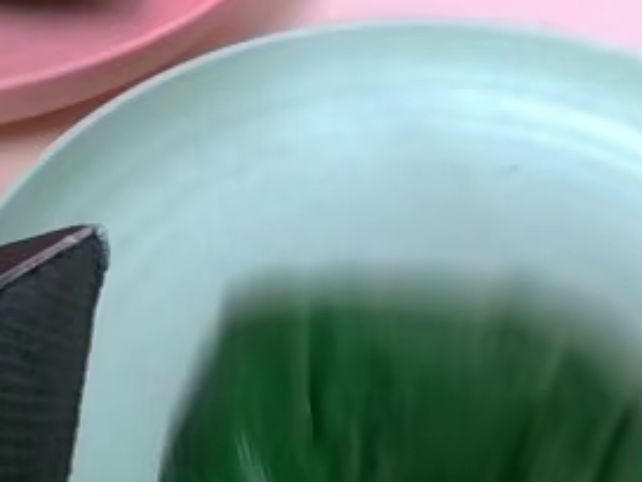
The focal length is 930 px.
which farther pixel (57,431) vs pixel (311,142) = pixel (311,142)
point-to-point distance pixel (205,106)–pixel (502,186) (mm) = 72
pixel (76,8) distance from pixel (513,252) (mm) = 136
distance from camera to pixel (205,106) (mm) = 209
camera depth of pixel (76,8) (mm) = 251
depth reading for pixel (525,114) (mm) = 227
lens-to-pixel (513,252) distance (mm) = 206
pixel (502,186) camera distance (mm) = 221
